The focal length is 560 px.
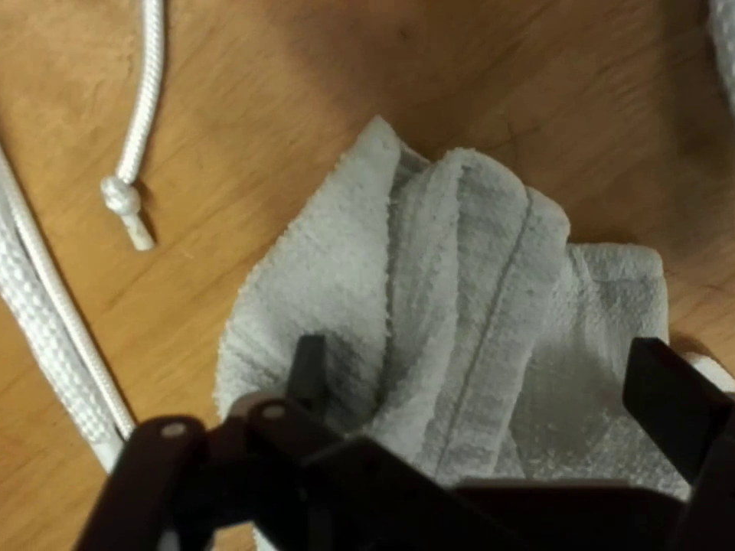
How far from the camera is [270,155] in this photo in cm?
18.4

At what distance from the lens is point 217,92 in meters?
0.177

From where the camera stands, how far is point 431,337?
0.151m

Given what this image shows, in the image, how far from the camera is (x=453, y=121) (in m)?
0.172

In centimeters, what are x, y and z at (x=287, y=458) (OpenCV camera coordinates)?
(-1.4, 3.3, 10.1)

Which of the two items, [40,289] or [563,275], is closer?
[563,275]

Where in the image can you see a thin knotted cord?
(144, 115)

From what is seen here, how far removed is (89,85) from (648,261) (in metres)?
0.186

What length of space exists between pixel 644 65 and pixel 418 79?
0.064 metres

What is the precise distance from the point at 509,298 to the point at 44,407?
0.204 meters

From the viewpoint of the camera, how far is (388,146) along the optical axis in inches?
6.44

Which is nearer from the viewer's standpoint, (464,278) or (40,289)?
(464,278)

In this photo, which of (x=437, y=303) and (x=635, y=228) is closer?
(x=437, y=303)

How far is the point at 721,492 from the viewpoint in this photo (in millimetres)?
84

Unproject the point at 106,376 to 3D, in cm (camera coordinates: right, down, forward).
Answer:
(-10.6, 4.1, 22.8)

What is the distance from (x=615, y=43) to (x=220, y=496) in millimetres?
155

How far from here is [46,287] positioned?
0.692ft

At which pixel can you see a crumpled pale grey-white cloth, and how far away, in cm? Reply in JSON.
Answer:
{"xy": [416, 252], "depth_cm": 15.6}

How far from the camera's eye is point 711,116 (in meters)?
0.163
